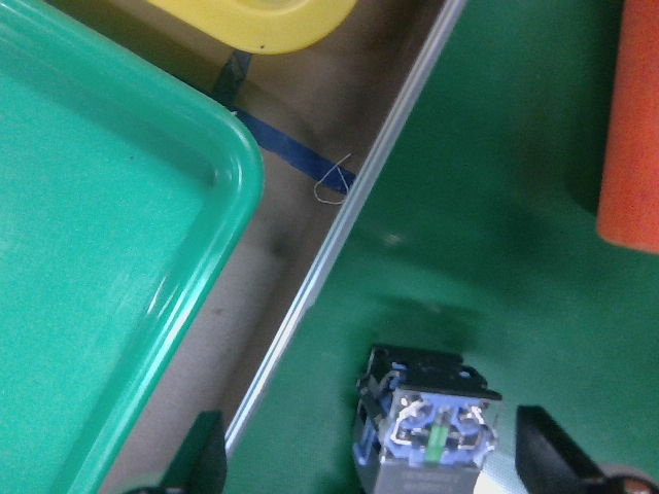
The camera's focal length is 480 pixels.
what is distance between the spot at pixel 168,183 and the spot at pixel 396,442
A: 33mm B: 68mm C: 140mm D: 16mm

C

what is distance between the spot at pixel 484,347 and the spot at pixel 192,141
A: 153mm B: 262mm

A

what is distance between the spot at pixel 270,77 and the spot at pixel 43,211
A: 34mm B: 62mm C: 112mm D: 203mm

C

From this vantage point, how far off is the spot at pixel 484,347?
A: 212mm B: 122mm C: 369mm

A

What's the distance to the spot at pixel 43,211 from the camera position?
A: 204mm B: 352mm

A

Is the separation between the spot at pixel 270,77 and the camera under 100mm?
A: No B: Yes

A

